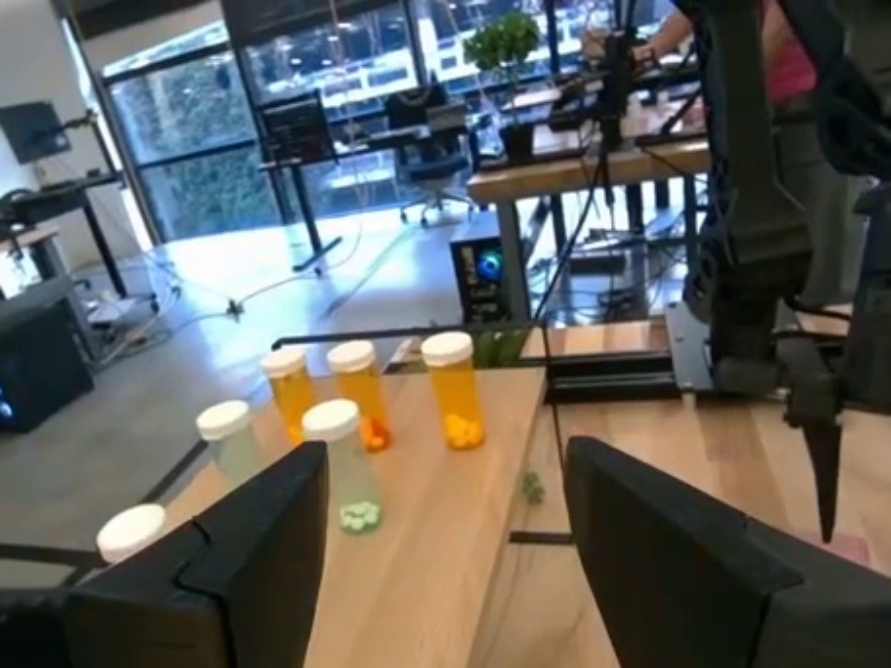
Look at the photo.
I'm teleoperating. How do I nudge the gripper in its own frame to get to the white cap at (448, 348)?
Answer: 2.0 centimeters to the right, then 5.2 centimeters down, then 21.4 centimeters forward.
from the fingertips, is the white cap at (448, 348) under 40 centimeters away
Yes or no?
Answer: Yes.
